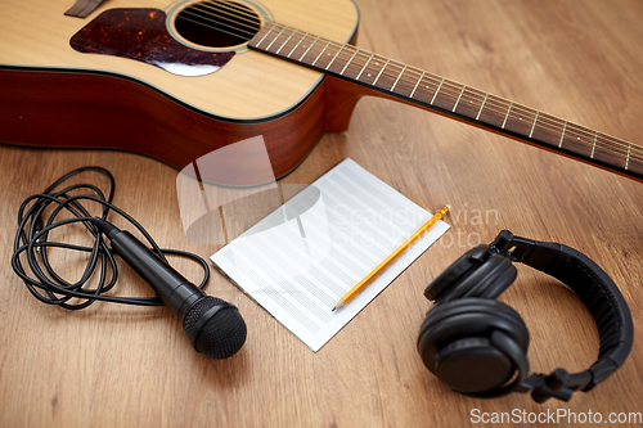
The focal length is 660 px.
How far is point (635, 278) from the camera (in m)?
0.736
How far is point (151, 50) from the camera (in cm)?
79.2
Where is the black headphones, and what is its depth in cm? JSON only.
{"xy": [500, 333], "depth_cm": 55.6}
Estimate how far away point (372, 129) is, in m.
0.875
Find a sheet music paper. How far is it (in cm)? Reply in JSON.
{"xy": [327, 249], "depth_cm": 75.1}
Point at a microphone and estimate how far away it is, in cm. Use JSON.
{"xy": [183, 297], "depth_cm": 66.0}
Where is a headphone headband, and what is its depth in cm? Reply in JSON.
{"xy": [593, 300], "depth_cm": 67.9}
